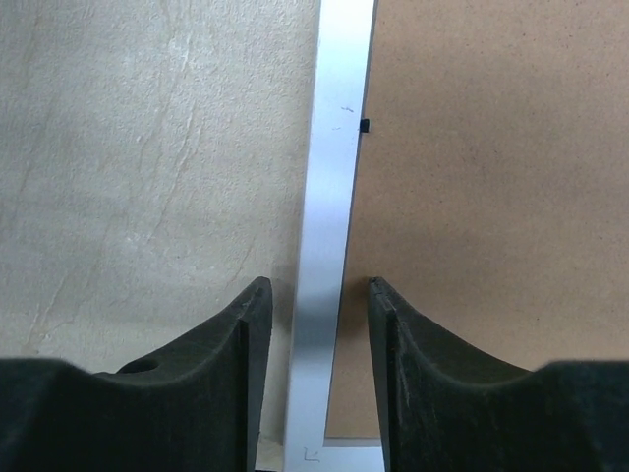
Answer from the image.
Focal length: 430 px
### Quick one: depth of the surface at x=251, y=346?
around 102 mm

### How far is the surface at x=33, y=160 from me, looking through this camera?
around 141 mm

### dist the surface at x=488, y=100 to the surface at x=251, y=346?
around 111 mm

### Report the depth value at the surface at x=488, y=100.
around 143 mm

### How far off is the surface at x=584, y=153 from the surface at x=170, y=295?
around 157 mm

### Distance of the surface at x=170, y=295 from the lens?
around 159 mm

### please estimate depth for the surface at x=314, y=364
around 162 mm

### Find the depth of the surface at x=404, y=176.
around 149 mm

